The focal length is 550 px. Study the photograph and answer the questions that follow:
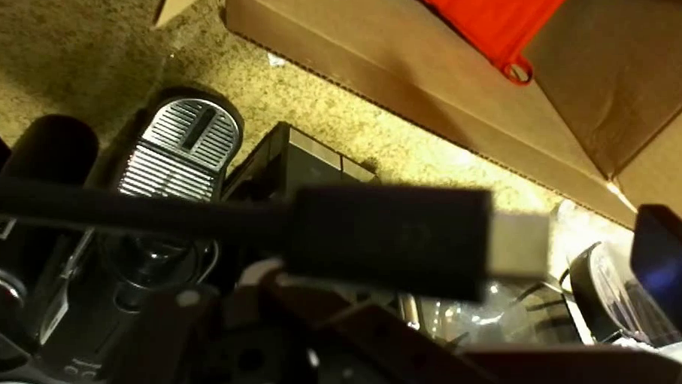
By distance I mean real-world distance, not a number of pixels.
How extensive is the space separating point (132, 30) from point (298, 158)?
210 millimetres

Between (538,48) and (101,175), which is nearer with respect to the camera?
(538,48)

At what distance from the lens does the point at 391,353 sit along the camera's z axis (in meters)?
0.087

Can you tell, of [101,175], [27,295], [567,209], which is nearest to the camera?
[27,295]

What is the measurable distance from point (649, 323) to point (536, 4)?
1.215ft

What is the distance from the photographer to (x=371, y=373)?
8.5cm

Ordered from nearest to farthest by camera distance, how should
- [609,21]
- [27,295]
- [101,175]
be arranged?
[609,21]
[27,295]
[101,175]

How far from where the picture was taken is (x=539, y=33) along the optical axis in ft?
1.702

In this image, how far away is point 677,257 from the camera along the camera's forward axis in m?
0.131

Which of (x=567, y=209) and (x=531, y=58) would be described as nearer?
(x=531, y=58)

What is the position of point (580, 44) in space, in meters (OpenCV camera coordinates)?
(0.210, -0.129, 0.465)

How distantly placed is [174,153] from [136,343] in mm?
522

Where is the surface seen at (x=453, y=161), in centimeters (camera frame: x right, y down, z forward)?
(14.6, -4.0, 70.6)

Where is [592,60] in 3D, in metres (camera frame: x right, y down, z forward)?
(0.213, -0.111, 0.448)

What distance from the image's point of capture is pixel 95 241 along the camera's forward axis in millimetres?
494

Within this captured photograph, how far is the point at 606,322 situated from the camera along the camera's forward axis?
565 mm

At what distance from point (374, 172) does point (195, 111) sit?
24.3 cm

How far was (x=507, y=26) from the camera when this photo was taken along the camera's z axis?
1.506ft

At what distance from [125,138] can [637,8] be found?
20.12 inches

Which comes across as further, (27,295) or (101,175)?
(101,175)

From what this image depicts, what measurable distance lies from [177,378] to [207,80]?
0.556m

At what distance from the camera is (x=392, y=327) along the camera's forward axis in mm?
94

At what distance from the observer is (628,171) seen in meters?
0.393
